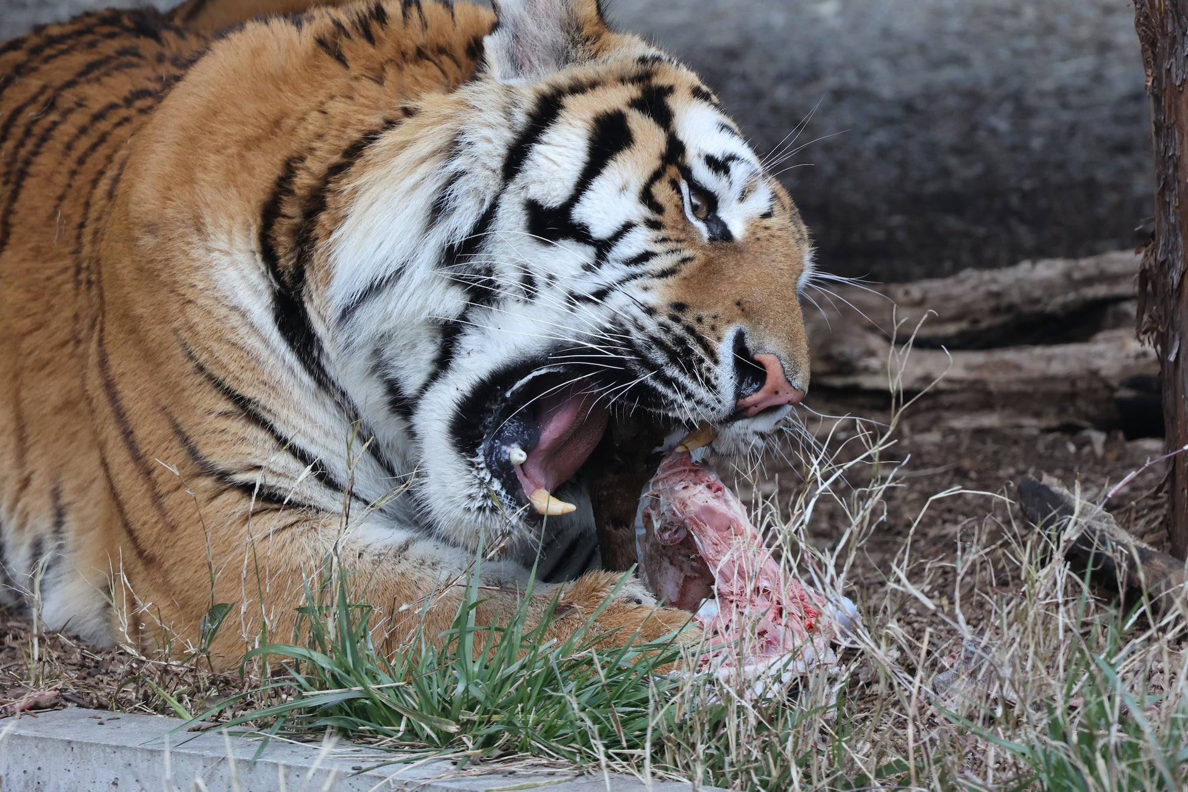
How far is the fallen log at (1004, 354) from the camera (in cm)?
745.6
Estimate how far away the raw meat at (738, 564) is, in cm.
666.8
